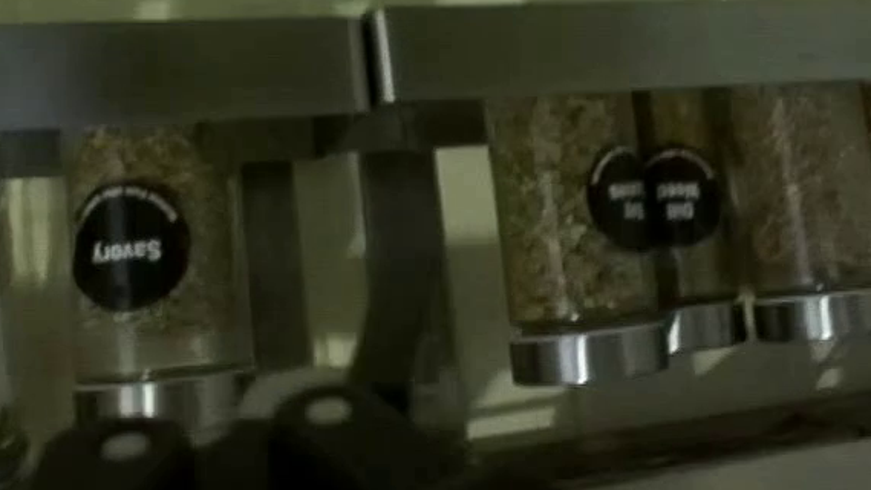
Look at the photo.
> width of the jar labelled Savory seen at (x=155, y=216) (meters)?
0.040 m.
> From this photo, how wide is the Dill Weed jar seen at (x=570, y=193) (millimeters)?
43 mm.
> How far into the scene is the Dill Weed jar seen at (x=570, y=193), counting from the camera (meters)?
0.310 m.
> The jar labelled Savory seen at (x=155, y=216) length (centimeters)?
6.1 cm.
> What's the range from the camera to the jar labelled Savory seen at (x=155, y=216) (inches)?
10.8 in.
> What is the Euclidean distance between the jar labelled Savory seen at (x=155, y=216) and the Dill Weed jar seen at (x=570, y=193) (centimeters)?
10.9 cm.
